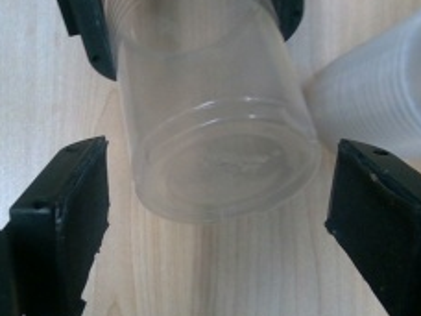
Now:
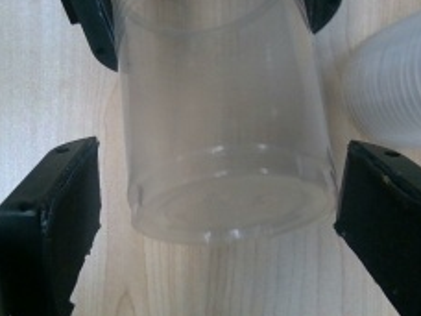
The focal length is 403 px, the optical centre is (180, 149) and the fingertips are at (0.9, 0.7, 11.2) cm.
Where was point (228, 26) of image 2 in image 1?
[211, 41]
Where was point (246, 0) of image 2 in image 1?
[226, 16]
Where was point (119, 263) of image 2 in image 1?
[108, 274]
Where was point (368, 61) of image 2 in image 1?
[329, 84]
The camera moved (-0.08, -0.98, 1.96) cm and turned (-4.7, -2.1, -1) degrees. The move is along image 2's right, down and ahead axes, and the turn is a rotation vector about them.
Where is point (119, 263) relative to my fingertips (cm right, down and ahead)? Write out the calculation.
Same point in image 1: (108, 274)
Lens distortion: small
Without the rotation = (108, 274) rotated by (4.7, 2.1, 1) degrees = (123, 237)
Parallax in y = 237 − 263 = -26 px
Pixels from centre = 237 − 149 = 88 px
Depth = (focal length × move down − pixels from centre × move ahead) ÷ parallax = (403 × (-0.98) − 88 × 1.96) ÷ (-26) = (-394.94 − 172.48) ÷ (-26) = -567.42 ÷ (-26) = 21.8 cm
Right of the camera = (x − centre x) × depth ÷ focal length = (119 − 180) × 21.8 ÷ 403 = -3.3 cm
Down from the camera = (y − centre y) × depth ÷ focal length = (263 − 149) × 21.8 ÷ 403 = 6.2 cm
From the fingertips = (right, down, depth) − fingertips = (-3.3, 6.2, 21.8) − (0.9, 0.7, 11.2) = (-4.2, 5.5, 10.6) cm
Would the fingertips close on that exact spot? no
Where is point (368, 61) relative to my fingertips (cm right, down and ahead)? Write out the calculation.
Same point in image 1: (329, 84)
Lens distortion: small
Without the rotation = (329, 84) rotated by (4.7, 2.1, 1) degrees = (350, 51)
Parallax in x = 350 − 368 = -18 px
Pixels from centre = 350 − 180 = 170 px
Depth = (focal length × move right − pixels from centre × move ahead) ÷ parallax = (403 × (-0.08) − 170 × 1.96) ÷ (-18) = (-32.24 − 333.2) ÷ (-18) = -365.44 ÷ (-18) = 20.3 cm
Right of the camera = (x − centre x) × depth ÷ focal length = (368 − 180) × 20.3 ÷ 403 = 9.5 cm
Down from the camera = (y − centre y) × depth ÷ focal length = (61 − 149) × 20.3 ÷ 403 = -4.4 cm
From the fingertips = (right, down, depth) − fingertips = (9.5, -4.4, 20.3) − (0.9, 0.7, 11.2) = (8.6, -5.1, 9.1) cm
Would the fingertips close on that exact spot? no
